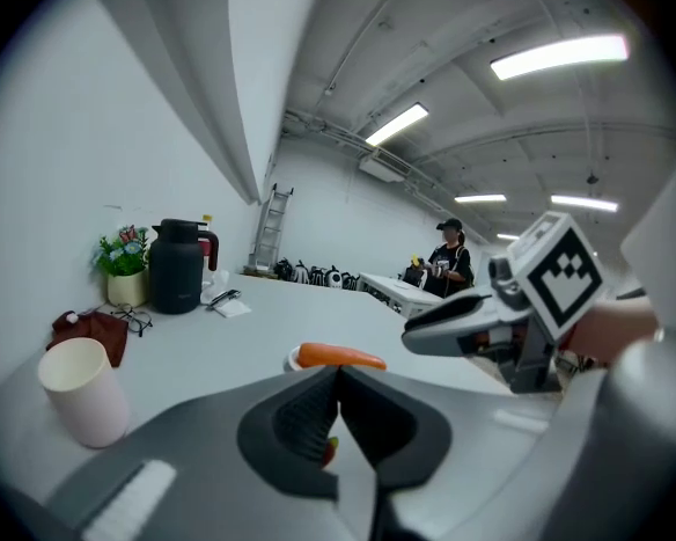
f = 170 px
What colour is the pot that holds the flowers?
Cream or pale yellow
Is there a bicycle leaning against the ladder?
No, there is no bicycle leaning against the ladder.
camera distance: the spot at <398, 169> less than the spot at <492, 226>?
yes
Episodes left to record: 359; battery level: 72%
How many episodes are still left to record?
There are 359 episodes left to record.
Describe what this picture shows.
A wide-angle view past a dark gripper shows a pale table with a carrot-like orange item, a cup, a dark jug and a small flower pot, with a person in a cap standing further back in a white room.
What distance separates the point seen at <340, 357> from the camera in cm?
29.3 cm
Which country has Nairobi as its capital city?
Kenya
